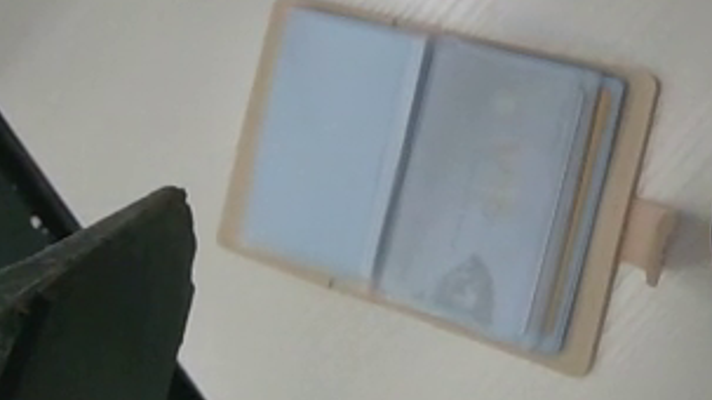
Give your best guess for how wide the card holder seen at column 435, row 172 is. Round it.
It measures about 4 in.
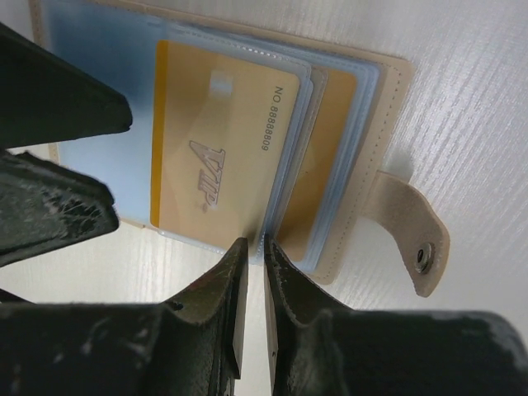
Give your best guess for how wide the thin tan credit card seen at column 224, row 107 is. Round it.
It measures about 2 in.
